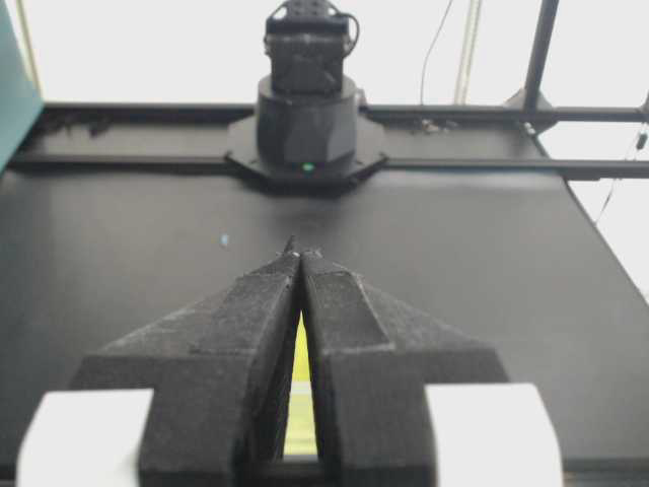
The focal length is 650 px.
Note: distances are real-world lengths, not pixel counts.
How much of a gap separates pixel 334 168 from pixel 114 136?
335mm

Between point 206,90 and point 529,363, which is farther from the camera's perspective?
point 206,90

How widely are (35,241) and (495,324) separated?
0.464 meters

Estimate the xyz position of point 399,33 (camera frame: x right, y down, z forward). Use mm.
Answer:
(150, -357, 1120)

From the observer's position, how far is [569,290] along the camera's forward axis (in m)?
0.610

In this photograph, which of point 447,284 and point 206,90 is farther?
point 206,90

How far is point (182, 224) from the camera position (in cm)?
70.4

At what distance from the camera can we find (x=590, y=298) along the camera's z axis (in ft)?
1.966

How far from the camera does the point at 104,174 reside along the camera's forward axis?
31.98 inches

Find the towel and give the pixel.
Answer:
(301, 351)

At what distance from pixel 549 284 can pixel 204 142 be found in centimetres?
49.5

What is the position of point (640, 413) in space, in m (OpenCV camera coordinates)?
(0.244, 0.130, 0.478)

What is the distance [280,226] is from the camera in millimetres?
702

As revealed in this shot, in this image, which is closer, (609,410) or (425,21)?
(609,410)

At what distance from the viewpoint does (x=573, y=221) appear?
724 mm

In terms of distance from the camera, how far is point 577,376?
510 millimetres

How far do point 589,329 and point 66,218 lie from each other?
0.545 m

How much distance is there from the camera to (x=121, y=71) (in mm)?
1152
